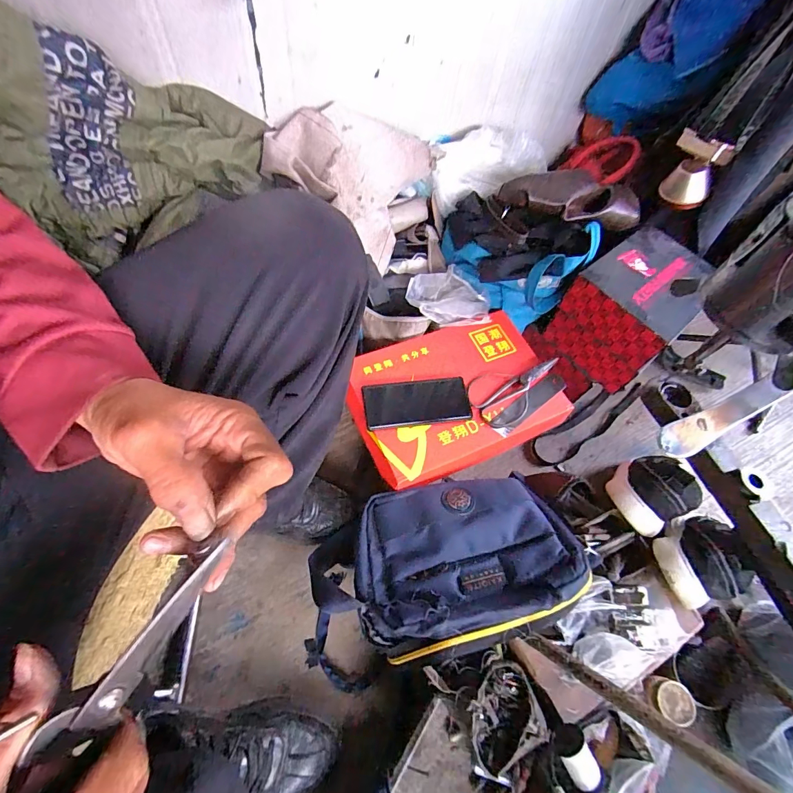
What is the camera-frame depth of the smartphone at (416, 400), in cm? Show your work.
Edge pixels: (363, 407), (468, 397)
Actual size across the line of sight ≈ 16.0 cm
Size in pixels = √((468 − 363)² + (407 − 397)²) = 105 px
Focal length ≈ 400 px
Distance = focal length × actual size / size in pixels = 400 × 16.0 / 105 = 61.0 cm
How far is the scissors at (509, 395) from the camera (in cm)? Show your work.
Edge pixels: (483, 420), (558, 360)
Actual size across the line of sight ≈ 15.2 cm
Size in pixels = √((558 − 483)² + (420 − 360)²) = 96 px
Distance = focal length × actual size / size in pixels = 400 × 15.2 / 96 = 63.3 cm
